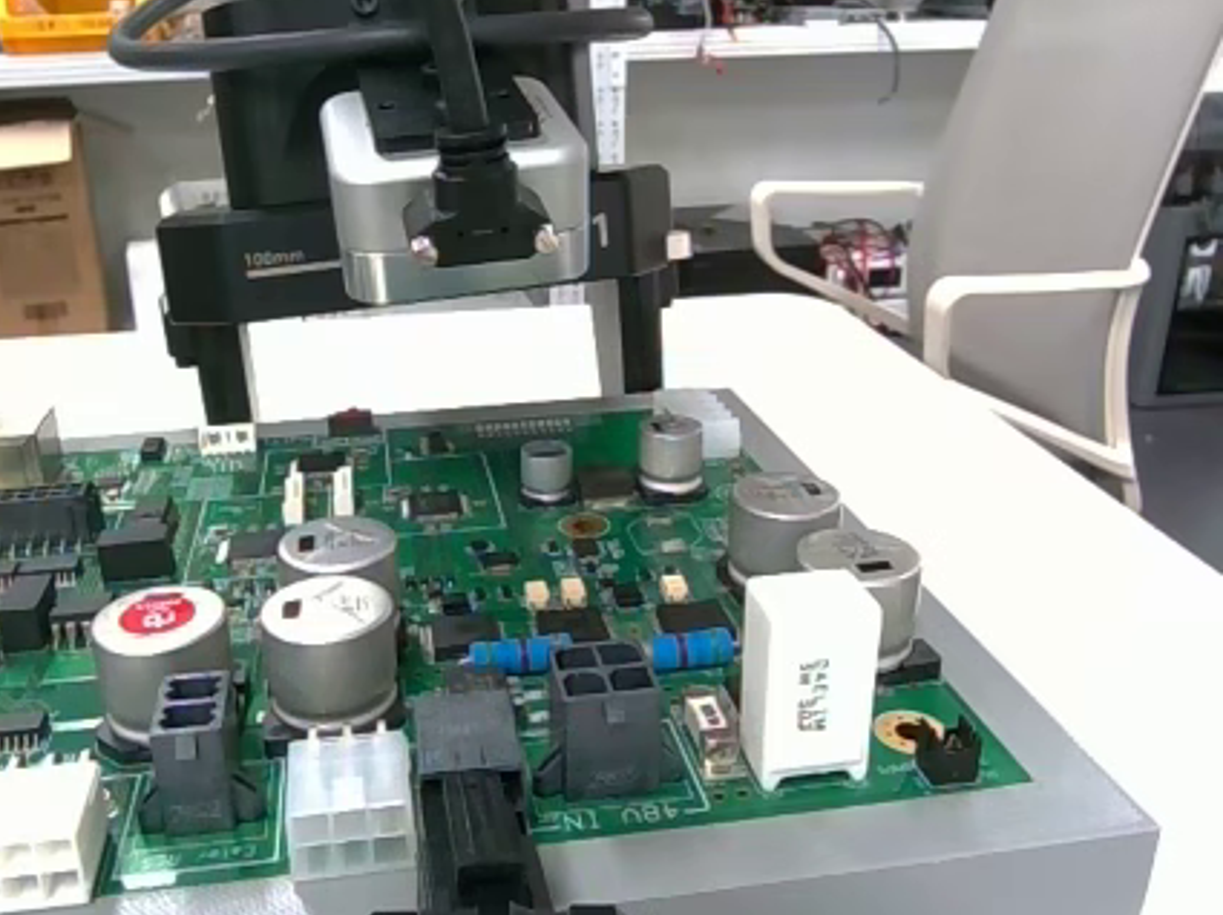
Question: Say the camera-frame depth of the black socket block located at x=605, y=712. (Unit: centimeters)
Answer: 14.8 cm

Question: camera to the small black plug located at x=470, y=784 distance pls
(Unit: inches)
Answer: 5.3 in

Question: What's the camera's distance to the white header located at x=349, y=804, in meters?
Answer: 0.137 m

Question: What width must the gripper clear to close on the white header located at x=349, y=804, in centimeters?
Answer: 1.5 cm

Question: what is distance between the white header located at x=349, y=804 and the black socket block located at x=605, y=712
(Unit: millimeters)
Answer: 35 mm

